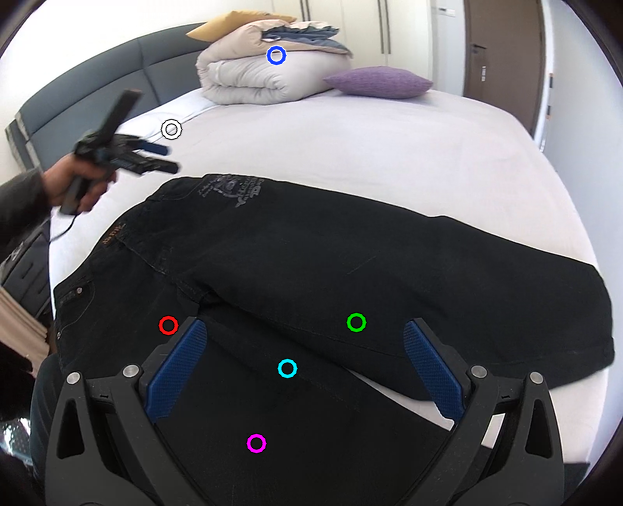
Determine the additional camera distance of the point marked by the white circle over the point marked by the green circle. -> 773mm
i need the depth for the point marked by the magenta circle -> 152mm
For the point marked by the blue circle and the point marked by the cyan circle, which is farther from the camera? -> the point marked by the blue circle
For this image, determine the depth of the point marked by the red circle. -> 231mm
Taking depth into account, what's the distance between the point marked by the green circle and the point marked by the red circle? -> 205mm
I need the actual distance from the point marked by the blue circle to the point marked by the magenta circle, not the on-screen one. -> 1268mm
